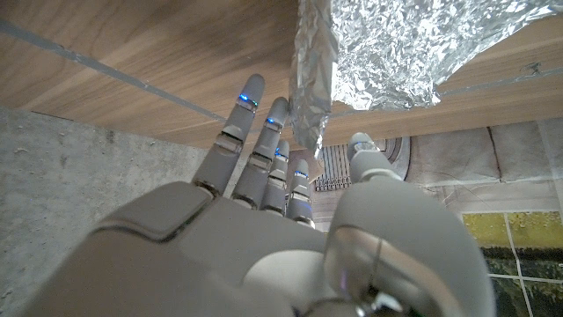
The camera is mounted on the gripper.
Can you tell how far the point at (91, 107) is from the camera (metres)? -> Looks like 0.280 metres.
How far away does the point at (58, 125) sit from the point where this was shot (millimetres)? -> I'd estimate 311 millimetres.
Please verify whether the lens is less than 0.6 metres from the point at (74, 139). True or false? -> True.
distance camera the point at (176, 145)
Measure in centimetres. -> Approximately 50.2 centimetres.
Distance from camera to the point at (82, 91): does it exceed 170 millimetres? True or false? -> True.
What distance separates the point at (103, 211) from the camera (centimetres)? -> 35.6 centimetres from the camera.
